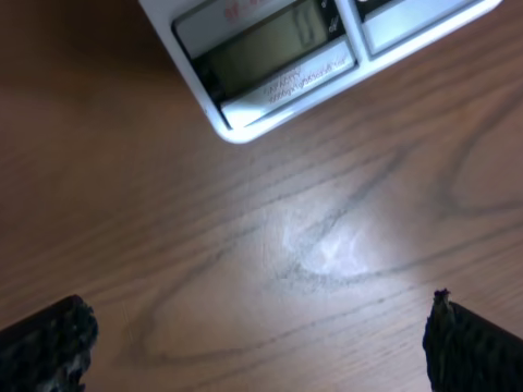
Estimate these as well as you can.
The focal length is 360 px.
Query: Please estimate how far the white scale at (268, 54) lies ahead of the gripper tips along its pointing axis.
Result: 9.9 centimetres
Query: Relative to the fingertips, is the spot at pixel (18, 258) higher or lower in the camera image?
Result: higher
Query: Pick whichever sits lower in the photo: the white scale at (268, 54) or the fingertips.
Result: the fingertips
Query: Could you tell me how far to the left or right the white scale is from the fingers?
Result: right by 0.3 centimetres
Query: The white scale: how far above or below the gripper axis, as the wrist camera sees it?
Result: up by 5.9 centimetres
